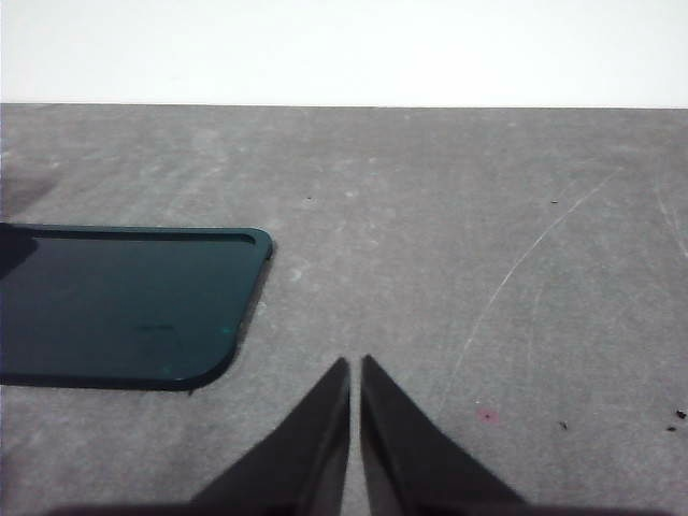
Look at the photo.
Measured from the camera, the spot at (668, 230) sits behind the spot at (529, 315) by 83 mm.
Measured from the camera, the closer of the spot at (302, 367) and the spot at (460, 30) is the spot at (302, 367).
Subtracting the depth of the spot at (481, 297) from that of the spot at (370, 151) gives 221 mm.
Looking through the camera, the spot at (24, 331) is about 303 mm away.
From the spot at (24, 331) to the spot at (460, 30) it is 579 mm.
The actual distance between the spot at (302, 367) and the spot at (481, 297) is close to 131 mm.
